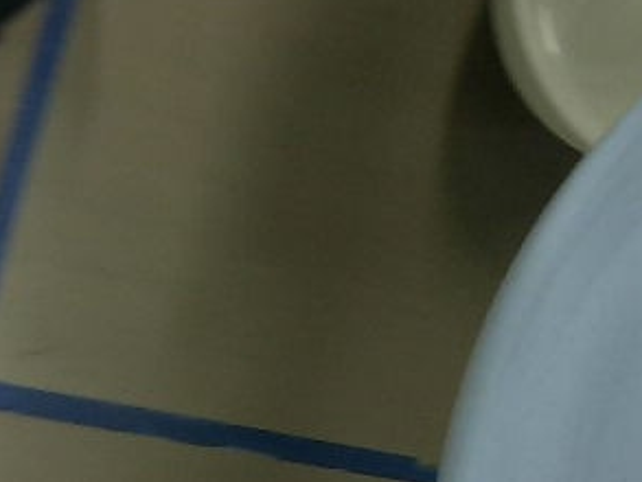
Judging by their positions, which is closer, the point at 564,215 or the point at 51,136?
the point at 564,215

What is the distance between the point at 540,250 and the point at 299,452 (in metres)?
0.258

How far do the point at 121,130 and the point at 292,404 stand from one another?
4.82 inches

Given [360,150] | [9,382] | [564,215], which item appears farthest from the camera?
[360,150]

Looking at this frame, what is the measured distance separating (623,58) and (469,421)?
0.290 meters

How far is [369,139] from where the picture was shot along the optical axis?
1.302ft

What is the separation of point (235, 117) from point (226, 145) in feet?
0.037

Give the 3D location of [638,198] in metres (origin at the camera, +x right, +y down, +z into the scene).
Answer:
(0.055, -0.007, 0.173)

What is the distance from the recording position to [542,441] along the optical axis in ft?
0.577

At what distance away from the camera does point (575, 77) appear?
39.8cm

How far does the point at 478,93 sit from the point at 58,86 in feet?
0.532

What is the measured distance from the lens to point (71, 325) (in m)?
0.375

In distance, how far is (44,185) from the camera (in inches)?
14.64

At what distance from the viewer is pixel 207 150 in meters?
0.384

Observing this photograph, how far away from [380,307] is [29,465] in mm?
143

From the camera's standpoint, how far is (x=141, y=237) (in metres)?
0.380

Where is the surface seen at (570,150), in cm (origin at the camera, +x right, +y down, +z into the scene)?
(10.3, -3.7, 41.5)

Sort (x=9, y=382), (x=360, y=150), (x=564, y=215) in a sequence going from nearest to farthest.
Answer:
(x=564, y=215), (x=9, y=382), (x=360, y=150)

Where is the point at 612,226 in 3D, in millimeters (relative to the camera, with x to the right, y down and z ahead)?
(50, -2, 173)

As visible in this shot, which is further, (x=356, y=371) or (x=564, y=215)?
(x=356, y=371)

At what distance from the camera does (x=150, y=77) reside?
0.379m

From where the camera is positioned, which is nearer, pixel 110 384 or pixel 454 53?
pixel 110 384

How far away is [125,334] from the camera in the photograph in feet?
1.245
